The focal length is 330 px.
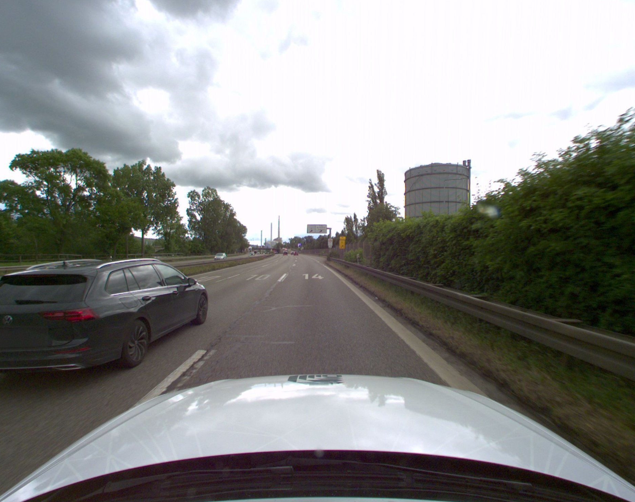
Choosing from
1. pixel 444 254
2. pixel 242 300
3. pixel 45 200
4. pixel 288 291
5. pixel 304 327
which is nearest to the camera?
pixel 304 327

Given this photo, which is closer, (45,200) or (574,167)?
(574,167)

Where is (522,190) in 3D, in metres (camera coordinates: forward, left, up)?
(4.92, -2.99, 0.87)

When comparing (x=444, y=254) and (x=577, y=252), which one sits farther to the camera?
(x=444, y=254)

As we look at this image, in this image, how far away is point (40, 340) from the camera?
2980 mm

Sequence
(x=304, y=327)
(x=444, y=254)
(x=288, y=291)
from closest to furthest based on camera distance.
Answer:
(x=304, y=327) < (x=444, y=254) < (x=288, y=291)

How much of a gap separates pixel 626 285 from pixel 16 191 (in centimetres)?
5109

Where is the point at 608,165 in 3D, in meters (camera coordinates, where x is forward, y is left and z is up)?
(3.65, -3.14, 0.91)

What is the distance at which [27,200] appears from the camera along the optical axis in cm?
3824

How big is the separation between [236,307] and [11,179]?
163 feet

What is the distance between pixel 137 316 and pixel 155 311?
0.55 meters

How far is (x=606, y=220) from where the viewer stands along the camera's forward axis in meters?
3.73

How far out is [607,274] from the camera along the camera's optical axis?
12.4ft

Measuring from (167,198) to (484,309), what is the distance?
7009cm

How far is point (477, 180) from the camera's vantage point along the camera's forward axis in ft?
23.3

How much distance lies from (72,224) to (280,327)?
1888 inches

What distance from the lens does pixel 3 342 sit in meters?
2.75

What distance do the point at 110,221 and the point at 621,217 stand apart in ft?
162

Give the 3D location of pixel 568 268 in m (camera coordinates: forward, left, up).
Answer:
(4.41, -3.27, -0.23)

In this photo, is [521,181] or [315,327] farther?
[315,327]

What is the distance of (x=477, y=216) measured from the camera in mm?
6921

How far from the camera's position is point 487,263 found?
21.1 feet

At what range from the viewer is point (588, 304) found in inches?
171
